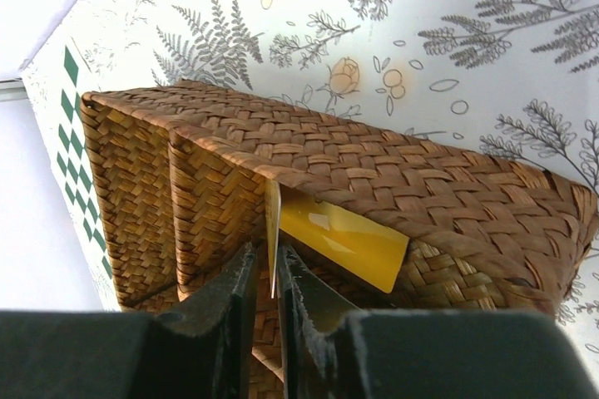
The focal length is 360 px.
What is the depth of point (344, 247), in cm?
17.3
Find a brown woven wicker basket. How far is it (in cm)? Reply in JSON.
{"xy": [487, 232], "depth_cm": 10.1}
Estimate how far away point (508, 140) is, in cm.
13.7
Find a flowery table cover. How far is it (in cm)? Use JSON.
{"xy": [484, 75], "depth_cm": 13.6}
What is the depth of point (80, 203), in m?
0.586
